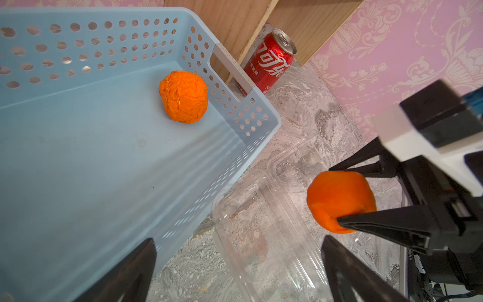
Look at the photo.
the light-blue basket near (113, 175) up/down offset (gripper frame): Down by 0.022 m
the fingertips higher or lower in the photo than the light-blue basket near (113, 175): Lower
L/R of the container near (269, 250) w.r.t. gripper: Right
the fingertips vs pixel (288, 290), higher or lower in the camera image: Higher
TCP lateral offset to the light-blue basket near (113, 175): Left by 0.141 m
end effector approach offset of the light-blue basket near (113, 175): 0.093 m
